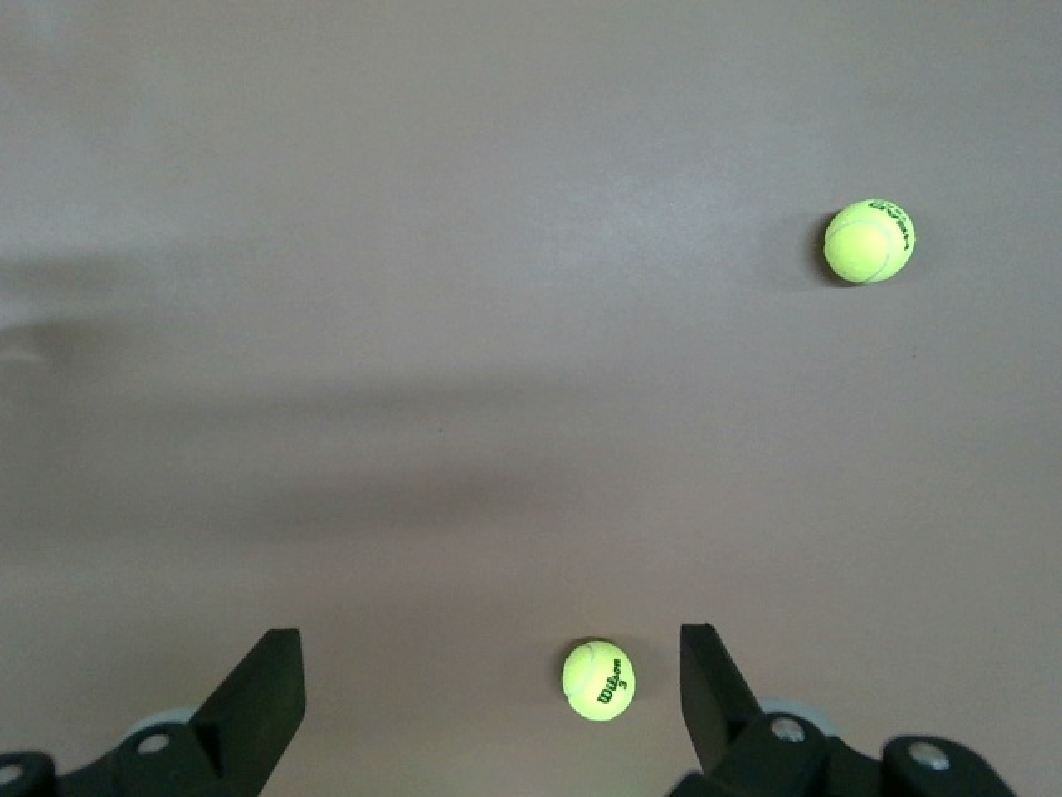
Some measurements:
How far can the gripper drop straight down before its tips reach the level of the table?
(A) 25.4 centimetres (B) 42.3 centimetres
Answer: (B) 42.3 centimetres
